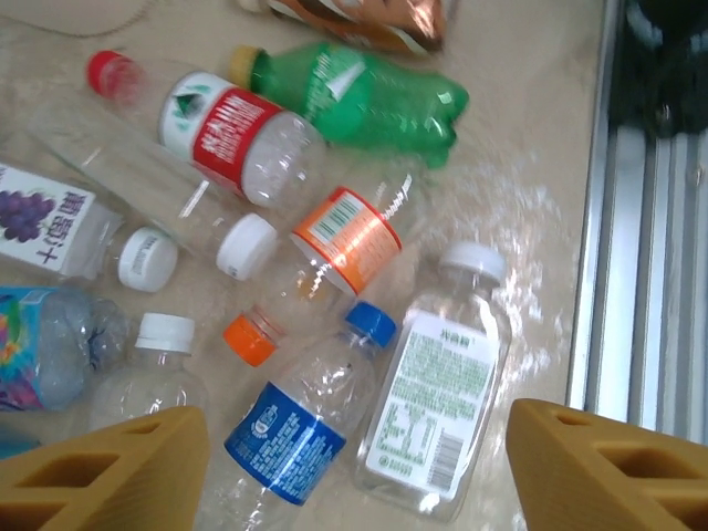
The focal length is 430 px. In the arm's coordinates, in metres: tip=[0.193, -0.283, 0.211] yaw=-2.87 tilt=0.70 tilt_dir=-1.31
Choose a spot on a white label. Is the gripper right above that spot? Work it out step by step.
White label: at (426, 428)
Going straight down, the gripper lands at: (350, 390)
Gap right in the picture ≈ 0.043 m
Gap up in the picture ≈ -0.021 m
Picture right, in the arm's axes = (cos(yaw), sin(yaw)) = (cos(-2.87), sin(-2.87)) = (-0.963, -0.268)
Picture up, in the arm's axes = (-sin(yaw), cos(yaw)) = (0.268, -0.963)
Move = gap right × picture right + gap up × picture up = 0.043 × (-0.963, -0.268) + (-0.021) × (0.268, -0.963) = (-0.047, 0.009) m
Goal = tip + move = (0.193, -0.283) + (-0.047, 0.009) = (0.146, -0.274) m
Distance to move = √((-0.047)² + 0.009²) = 0.048 m
Lined up (within 0.02 m)? 0.048 ≥ 0.02, so no
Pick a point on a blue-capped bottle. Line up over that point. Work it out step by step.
Blue-capped bottle: at (271, 461)
Going straight down, the gripper lands at: (350, 390)
Gap right in the picture ≈ -0.040 m
Gap up in the picture ≈ -0.035 m
Picture right, in the arm's axes = (cos(yaw), sin(yaw)) = (cos(-2.87), sin(-2.87)) = (-0.963, -0.268)
Picture up, in the arm's axes = (-sin(yaw), cos(yaw)) = (0.268, -0.963)
Move = gap right × picture right + gap up × picture up = -0.040 × (-0.963, -0.268) + (-0.035) × (0.268, -0.963) = (0.029, 0.044) m
Goal = tip + move = (0.193, -0.283) + (0.029, 0.044) = (0.222, -0.239) m
Distance to move = √(0.029² + 0.044²) = 0.053 m
Lined up already (within 0.02 m)? 0.053 ≥ 0.02, so no
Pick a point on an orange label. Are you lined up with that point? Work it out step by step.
Orange label: at (345, 229)
Going straight down, the gripper lands at: (350, 390)
Gap right in the picture ≈ -0.003 m
Gap up in the picture ≈ 0.088 m
Picture right, in the arm's axes = (cos(yaw), sin(yaw)) = (cos(-2.87), sin(-2.87)) = (-0.963, -0.268)
Picture up, in the arm's axes = (-sin(yaw), cos(yaw)) = (0.268, -0.963)
Move = gap right × picture right + gap up × picture up = -0.003 × (-0.963, -0.268) + 0.088 × (0.268, -0.963) = (0.026, -0.084) m
Goal = tip + move = (0.193, -0.283) + (0.026, -0.084) = (0.219, -0.367) m
Distance to move = √(0.026² + (-0.084)²) = 0.088 m
Lined up (within 0.02 m)? 0.088 ≥ 0.02, so no
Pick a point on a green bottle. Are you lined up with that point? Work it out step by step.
Green bottle: at (365, 102)
Going straight down, the gripper lands at: (350, 390)
Gap right in the picture ≈ 0.009 m
Gap up in the picture ≈ 0.175 m
Picture right, in the arm's axes = (cos(yaw), sin(yaw)) = (cos(-2.87), sin(-2.87)) = (-0.963, -0.268)
Picture up, in the arm's axes = (-sin(yaw), cos(yaw)) = (0.268, -0.963)
Move = gap right × picture right + gap up × picture up = 0.009 × (-0.963, -0.268) + 0.175 × (0.268, -0.963) = (0.038, -0.171) m
Goal = tip + move = (0.193, -0.283) + (0.038, -0.171) = (0.231, -0.454) m
Distance to move = √(0.038² + (-0.171)²) = 0.175 m
Lined up (within 0.02 m)? 0.175 ≥ 0.02, so no
